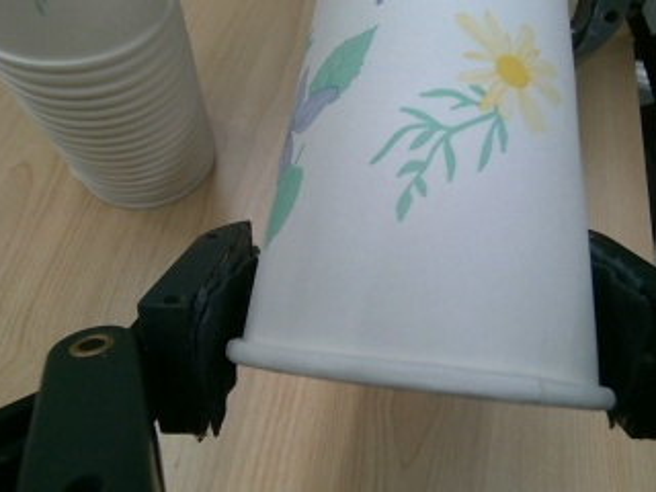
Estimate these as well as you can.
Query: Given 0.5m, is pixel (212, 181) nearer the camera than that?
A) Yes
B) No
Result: A) Yes
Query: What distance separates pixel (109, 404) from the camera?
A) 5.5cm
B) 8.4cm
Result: A) 5.5cm
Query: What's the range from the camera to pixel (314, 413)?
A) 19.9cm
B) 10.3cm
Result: A) 19.9cm
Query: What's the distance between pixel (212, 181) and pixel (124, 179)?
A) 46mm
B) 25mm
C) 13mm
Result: A) 46mm
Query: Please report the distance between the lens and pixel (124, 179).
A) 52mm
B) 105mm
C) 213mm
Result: C) 213mm
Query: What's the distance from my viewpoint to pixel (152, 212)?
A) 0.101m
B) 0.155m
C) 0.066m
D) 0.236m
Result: D) 0.236m
